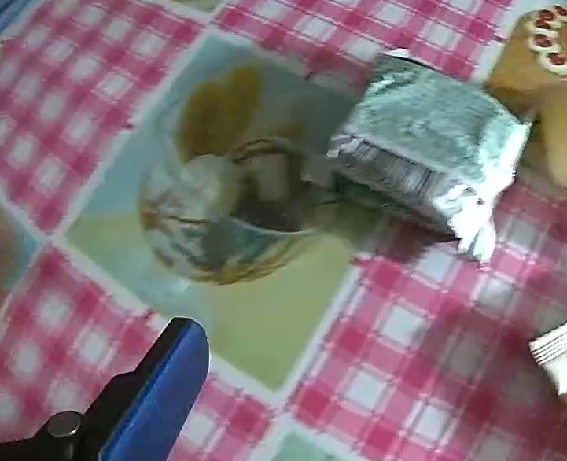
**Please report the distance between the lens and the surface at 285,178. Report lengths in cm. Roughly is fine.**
I'd say 19 cm.

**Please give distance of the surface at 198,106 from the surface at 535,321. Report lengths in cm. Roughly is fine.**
It comes to 16 cm.

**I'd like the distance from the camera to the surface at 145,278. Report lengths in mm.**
186 mm from the camera.

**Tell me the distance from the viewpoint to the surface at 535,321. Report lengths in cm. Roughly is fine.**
Maybe 16 cm.

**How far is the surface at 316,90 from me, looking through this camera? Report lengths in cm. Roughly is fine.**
Close to 20 cm.

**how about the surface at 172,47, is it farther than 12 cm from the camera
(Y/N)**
Y

